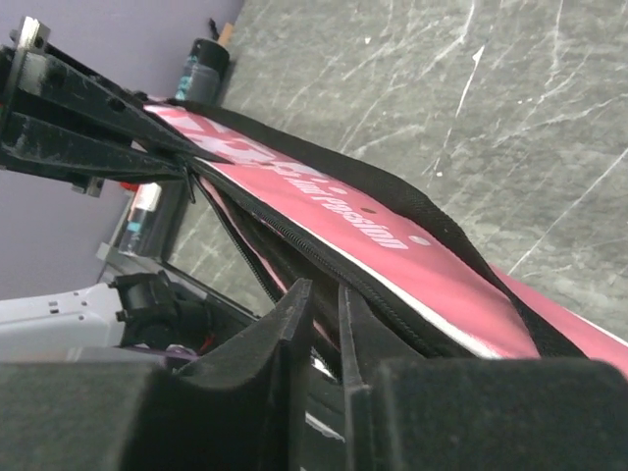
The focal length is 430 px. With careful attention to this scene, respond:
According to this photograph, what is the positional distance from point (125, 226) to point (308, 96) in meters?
0.413

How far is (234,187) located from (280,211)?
3.7 centimetres

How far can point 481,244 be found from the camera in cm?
45.6

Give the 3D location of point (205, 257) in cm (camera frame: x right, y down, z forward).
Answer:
(-17.1, 3.5, 68.9)

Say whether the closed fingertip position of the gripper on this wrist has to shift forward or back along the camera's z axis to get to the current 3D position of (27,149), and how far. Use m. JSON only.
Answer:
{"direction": "forward", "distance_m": 0.078}

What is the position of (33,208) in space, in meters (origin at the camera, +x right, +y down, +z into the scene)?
(-0.447, -0.043, 0.704)

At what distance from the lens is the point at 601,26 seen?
1.465ft

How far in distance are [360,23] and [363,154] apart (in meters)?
0.227

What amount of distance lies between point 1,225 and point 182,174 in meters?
0.553

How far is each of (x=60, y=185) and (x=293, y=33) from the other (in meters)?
0.465

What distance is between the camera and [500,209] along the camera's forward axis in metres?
0.455

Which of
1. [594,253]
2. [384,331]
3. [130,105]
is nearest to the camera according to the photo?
[384,331]

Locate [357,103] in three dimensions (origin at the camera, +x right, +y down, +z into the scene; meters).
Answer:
(0.063, -0.189, 0.605)

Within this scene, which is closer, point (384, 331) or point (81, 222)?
point (384, 331)

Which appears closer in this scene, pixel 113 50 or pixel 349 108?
pixel 349 108

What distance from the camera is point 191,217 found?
0.733m

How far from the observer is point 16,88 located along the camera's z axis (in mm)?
222

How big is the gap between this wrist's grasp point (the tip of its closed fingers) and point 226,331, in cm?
49.5

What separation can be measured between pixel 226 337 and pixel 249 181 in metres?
0.423

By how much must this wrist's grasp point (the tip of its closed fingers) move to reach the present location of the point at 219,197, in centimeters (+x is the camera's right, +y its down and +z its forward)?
(-5.5, -3.9, 8.5)

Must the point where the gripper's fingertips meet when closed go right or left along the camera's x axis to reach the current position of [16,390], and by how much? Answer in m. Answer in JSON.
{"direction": "left", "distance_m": 0.026}

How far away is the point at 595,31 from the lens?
0.449 meters

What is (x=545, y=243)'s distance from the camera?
421 mm

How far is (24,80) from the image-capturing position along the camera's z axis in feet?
0.729

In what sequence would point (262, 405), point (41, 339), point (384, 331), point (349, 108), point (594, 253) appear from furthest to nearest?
point (349, 108) > point (41, 339) > point (594, 253) > point (384, 331) > point (262, 405)

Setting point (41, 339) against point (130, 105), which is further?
point (41, 339)

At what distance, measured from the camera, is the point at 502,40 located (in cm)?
50.7
